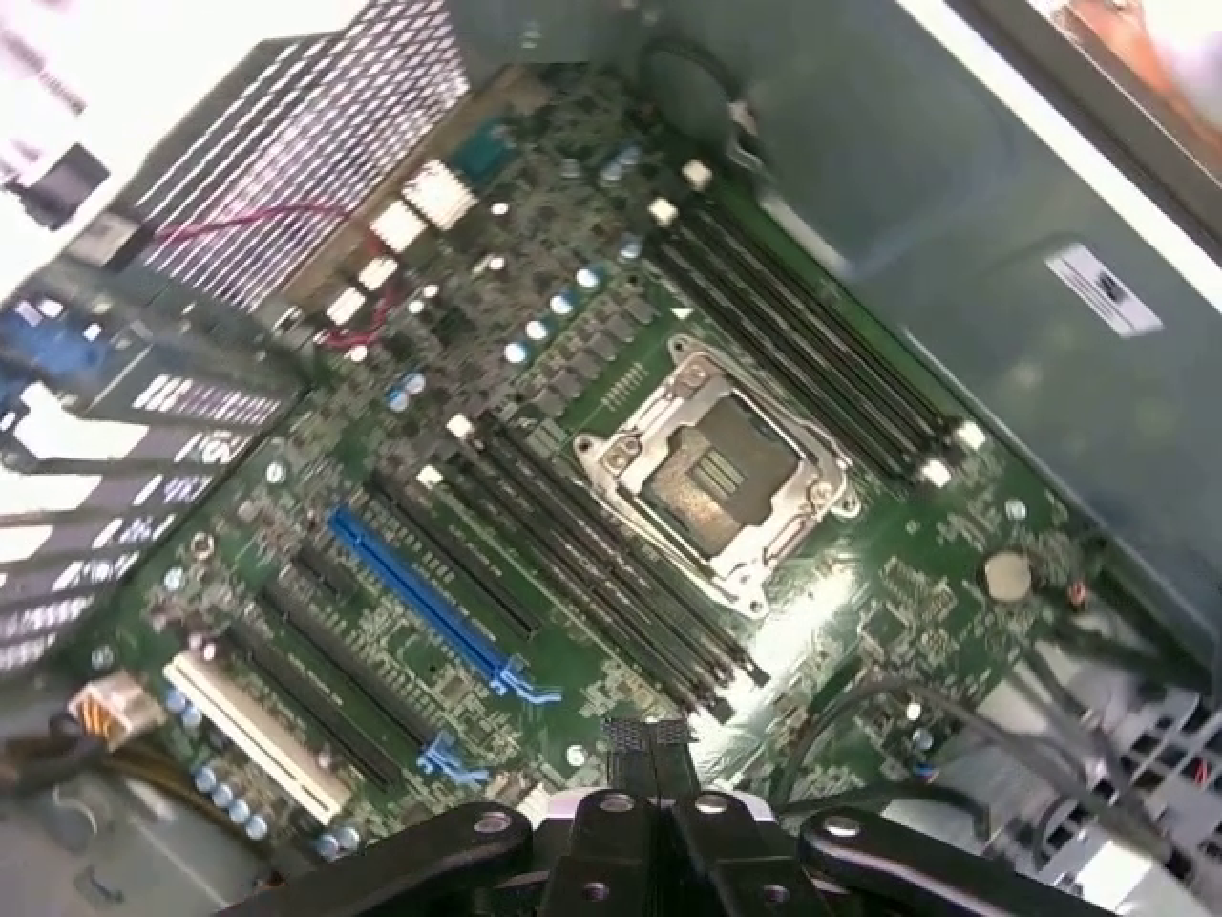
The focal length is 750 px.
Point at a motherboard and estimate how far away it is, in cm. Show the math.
Pixel: (604, 467)
Edges: (279, 842), (837, 284)
Size in the image = √((837 - 279)² + (842 - 284)²) = 789 px
True size ≈ 31.9 cm
Depth = focal length · true size / size in the image = 750 · 31.9 / 789 = 30.3 cm
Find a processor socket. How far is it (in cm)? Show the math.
Pixel: (715, 472)
Edges: (642, 403), (799, 543)
Size in the image = √((799 - 642)² + (543 - 403)²) = 210 px
True size ≈ 8.5 cm
Depth = focal length · true size / size in the image = 750 · 8.5 / 210 = 30.4 cm
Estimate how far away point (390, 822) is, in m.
0.30
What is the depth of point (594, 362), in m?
0.30
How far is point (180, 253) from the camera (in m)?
0.21
